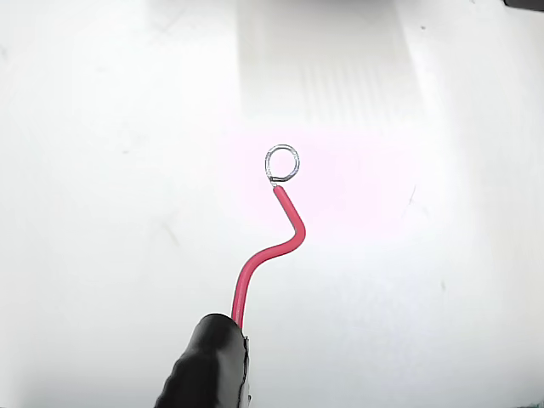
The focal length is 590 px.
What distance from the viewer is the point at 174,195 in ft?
0.87

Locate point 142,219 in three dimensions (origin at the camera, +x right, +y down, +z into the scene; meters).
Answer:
(-0.066, 0.006, 0.260)

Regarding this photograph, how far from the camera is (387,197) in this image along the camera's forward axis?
0.26 meters

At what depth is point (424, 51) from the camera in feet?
0.99

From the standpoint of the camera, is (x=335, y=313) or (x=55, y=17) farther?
(x=55, y=17)

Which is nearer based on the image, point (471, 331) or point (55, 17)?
point (471, 331)

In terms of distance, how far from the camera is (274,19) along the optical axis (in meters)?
0.31

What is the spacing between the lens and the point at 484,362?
229 millimetres

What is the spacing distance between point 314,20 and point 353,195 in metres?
0.11

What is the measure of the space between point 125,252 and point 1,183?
85 mm

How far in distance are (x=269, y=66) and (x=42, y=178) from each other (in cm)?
13.0

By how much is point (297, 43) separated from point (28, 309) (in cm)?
19.4

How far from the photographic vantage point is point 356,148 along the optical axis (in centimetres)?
27.4

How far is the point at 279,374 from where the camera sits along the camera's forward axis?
0.23 meters

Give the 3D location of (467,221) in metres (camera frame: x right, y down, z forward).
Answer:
(0.082, 0.007, 0.257)

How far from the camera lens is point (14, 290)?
0.802 feet

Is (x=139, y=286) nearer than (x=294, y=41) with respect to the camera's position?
Yes

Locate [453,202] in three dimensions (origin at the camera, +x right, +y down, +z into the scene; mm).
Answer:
(76, -2, 261)

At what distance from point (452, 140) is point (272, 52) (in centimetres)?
10.4

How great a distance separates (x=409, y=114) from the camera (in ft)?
0.93

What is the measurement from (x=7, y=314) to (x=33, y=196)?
61 millimetres
